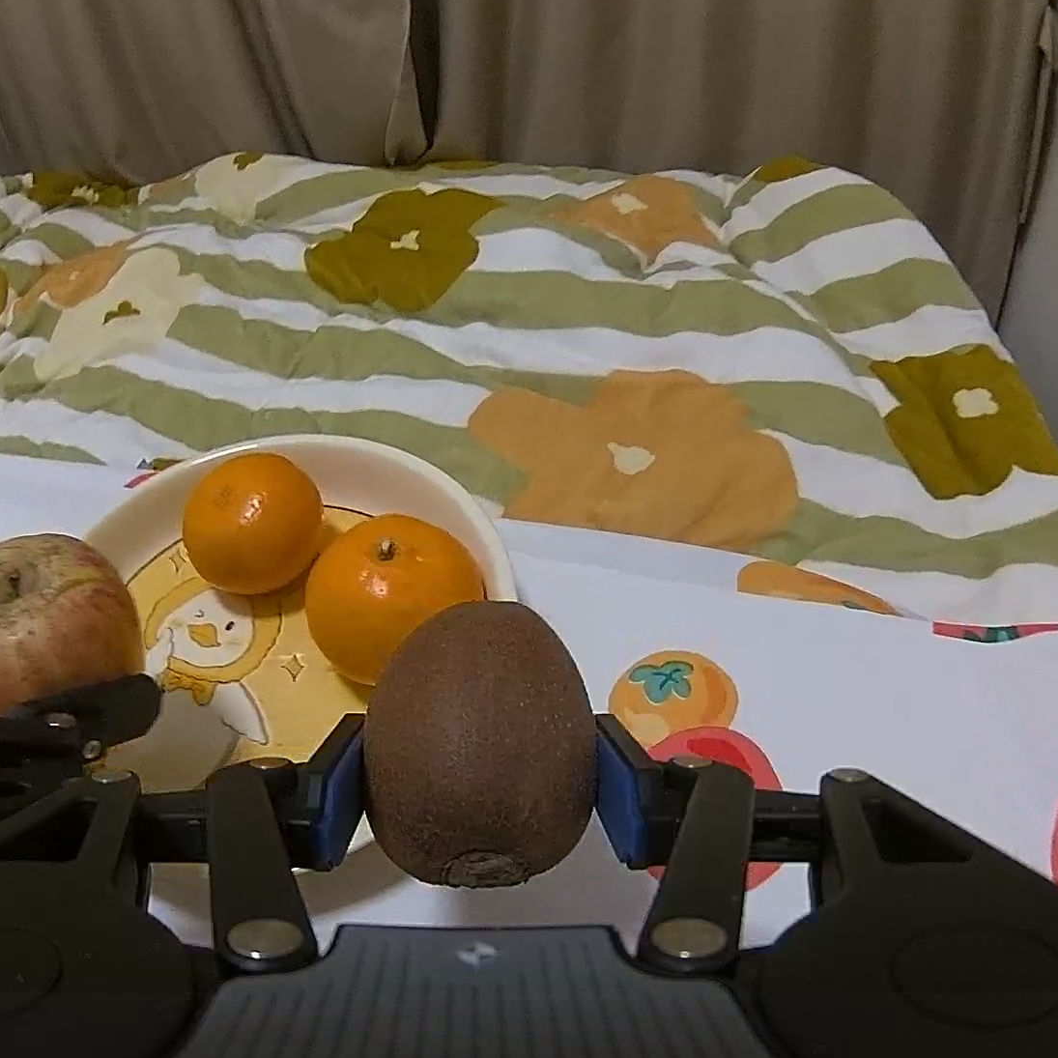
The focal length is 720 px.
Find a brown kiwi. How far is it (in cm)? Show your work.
Pixel: (481, 729)
Edge pixels: (364, 744), (594, 744)
Size in the image = 594 − 364 = 230 px
Actual size ≈ 4.0 cm
Depth = focal length × actual size / size in the image = 720 × 4.0 / 230 = 12.5 cm
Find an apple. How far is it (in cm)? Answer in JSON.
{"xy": [36, 615], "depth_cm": 16.5}
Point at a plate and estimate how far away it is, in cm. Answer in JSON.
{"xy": [240, 668], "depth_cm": 26.7}
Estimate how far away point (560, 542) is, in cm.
32.0
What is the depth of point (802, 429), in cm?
57.6
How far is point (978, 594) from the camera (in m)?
0.433
